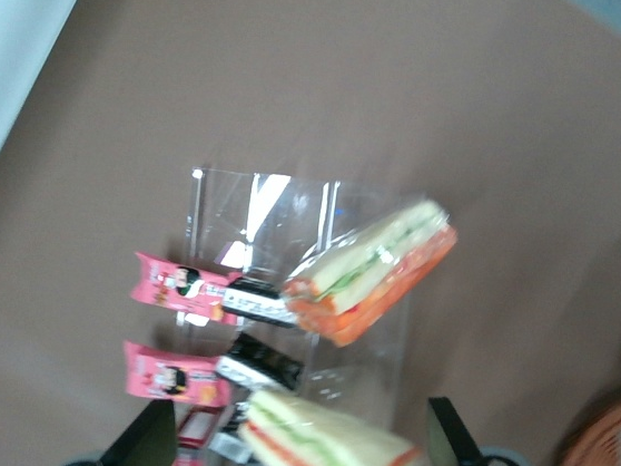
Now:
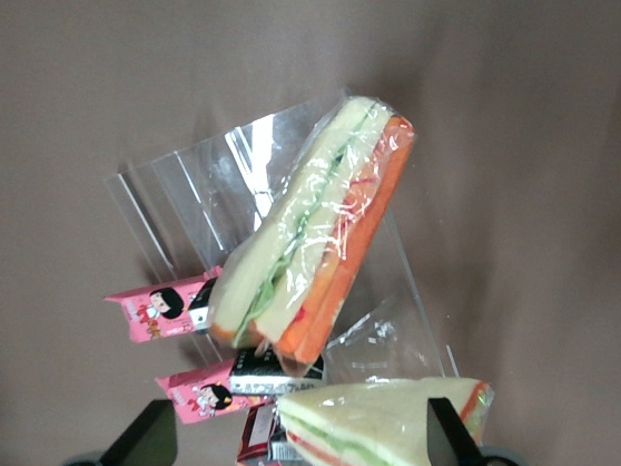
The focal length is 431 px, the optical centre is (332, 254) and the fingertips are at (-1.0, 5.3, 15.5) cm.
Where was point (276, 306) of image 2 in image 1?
[347, 293]
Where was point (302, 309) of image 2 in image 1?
[356, 306]
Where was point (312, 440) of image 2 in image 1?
[271, 432]
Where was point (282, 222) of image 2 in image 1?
[367, 248]
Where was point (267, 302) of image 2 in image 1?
[344, 287]
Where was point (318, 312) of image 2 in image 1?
[364, 314]
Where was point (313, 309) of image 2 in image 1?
[362, 310]
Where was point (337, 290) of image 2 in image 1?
[380, 308]
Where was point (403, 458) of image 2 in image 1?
[357, 460]
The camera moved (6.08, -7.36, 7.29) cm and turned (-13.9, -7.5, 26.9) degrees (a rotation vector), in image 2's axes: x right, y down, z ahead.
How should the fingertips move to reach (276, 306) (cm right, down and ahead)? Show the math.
Same point in image 1: (347, 293)
Lens distortion: small
Corrected for the turn = (347, 293) rotated by (13.9, 7.5, -26.9) degrees = (395, 167)
Shift in y = 167 - 306 = -139 px
Pixels from centre = 167 - 254 = -87 px
Depth = (focal length * move down - pixels from centre * move ahead) / shift = (431 * (-7.36) - (-87) * 7.29) / (-139) = (-3172.16 - (-634.23)) / (-139) = -2537.93 / (-139) = 18.3 cm
Right of the camera = (x - centre x) * depth / focal length = (276 - 332) * 18.3 / 431 = -2.4 cm
Down from the camera = (y - centre y) * depth / focal length = (306 - 254) * 18.3 / 431 = 2.2 cm
From the fingertips = (right, down, depth) - fingertips = (-2.4, 2.2, 18.3) - (-1.0, 5.3, 15.5) = (-1.4, -3.1, 2.8) cm
Between the fingers? no
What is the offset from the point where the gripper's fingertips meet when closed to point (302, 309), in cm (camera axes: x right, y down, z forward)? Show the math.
Same point in image 1: (356, 306)
Lens distortion: small
Corrected for the turn = (356, 306) rotated by (13.9, 7.5, -26.9) degrees = (409, 174)
Shift in y = 174 - 309 = -135 px
Pixels from centre = 174 - 254 = -80 px
Depth = (focal length * move down - pixels from centre * move ahead) / shift = (431 * (-7.36) - (-80) * 7.29) / (-135) = (-3172.16 - (-583.2)) / (-135) = -2588.96 / (-135) = 19.2 cm
Right of the camera = (x - centre x) * depth / focal length = (302 - 332) * 19.2 / 431 = -1.3 cm
Down from the camera = (y - centre y) * depth / focal length = (309 - 254) * 19.2 / 431 = 2.5 cm
From the fingertips = (right, down, depth) - fingertips = (-1.3, 2.5, 19.2) - (-1.0, 5.3, 15.5) = (-0.3, -2.8, 3.7) cm
Between the fingers? no
